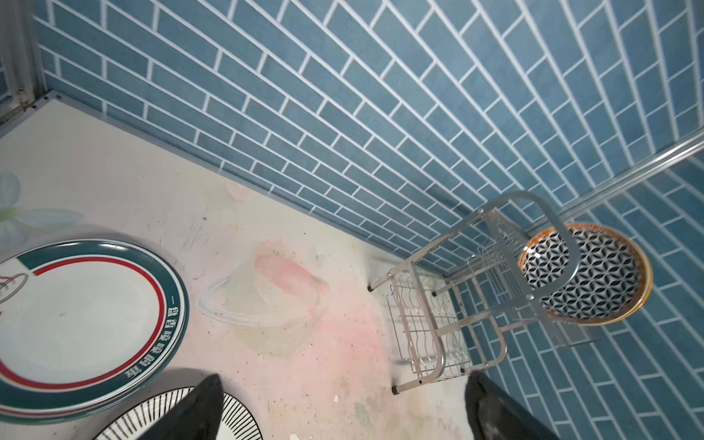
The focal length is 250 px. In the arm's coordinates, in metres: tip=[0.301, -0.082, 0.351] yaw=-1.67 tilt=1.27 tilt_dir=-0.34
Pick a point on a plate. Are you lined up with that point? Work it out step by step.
Plate: pixel (94, 300)
Spot straight below the gripper: (175, 438)
Offset right in the image ≈ -0.139 m
Offset up in the image ≈ 0.116 m
Image right, in the arm's axes = (cos(yaw), sin(yaw)) = (cos(-1.67), sin(-1.67)) = (-0.099, -0.995)
Image up, in the arm's axes = (-sin(yaw), cos(yaw)) = (0.995, -0.099)
Move = offset right × image right + offset up × image up = -0.139 × (-0.099, -0.995) + 0.116 × (0.995, -0.099) = (0.129, 0.127) m
New position = tip + move = (0.301, -0.082) + (0.129, 0.127) = (0.430, 0.045) m
Distance to move = √(0.129² + 0.127²) = 0.181 m
Lined up (within 0.02 m)? 0.181 ≥ 0.02, so no
